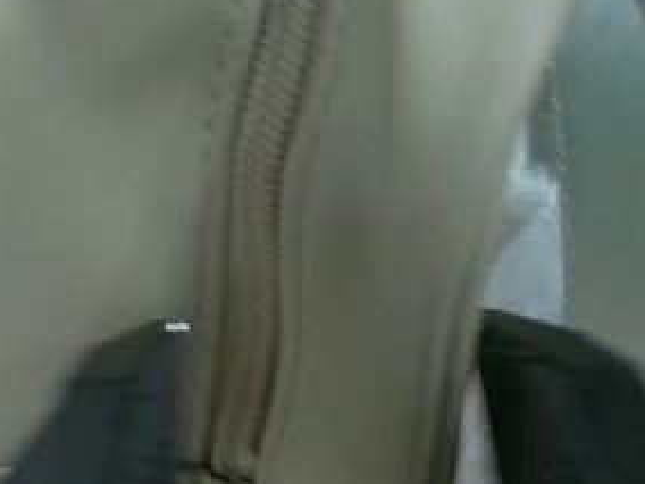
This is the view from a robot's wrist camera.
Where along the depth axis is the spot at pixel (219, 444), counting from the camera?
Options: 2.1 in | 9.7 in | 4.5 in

4.5 in

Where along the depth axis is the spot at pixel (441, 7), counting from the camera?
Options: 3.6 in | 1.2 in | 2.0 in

3.6 in

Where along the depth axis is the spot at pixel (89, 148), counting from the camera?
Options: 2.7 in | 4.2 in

4.2 in

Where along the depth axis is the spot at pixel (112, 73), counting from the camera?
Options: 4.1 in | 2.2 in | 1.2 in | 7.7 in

4.1 in

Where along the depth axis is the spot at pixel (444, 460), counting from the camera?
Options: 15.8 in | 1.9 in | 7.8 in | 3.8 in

3.8 in

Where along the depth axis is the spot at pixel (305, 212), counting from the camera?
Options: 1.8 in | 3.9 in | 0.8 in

3.9 in

